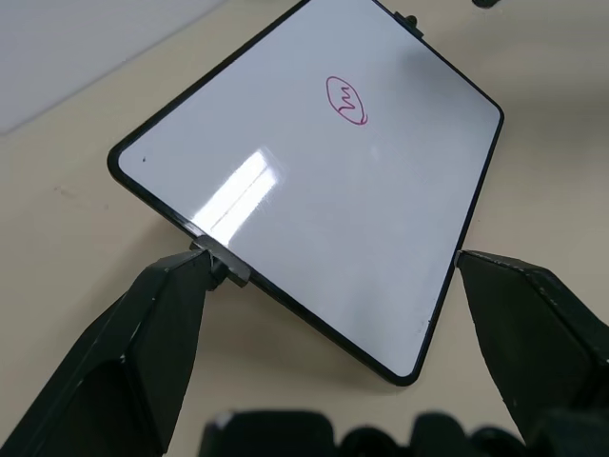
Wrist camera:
deeper object, the spot at pixel x=550, y=392 vs the spot at pixel x=238, y=249: The spot at pixel x=238, y=249.
more distant of the spot at pixel x=340, y=26 / the spot at pixel x=582, y=353: The spot at pixel x=340, y=26.
the spot at pixel x=158, y=188 camera distance: 154 mm.
the spot at pixel x=340, y=26 ↔ the spot at pixel x=238, y=249 distance: 184 mm.
the spot at pixel x=314, y=38 range from camera: 236 mm.
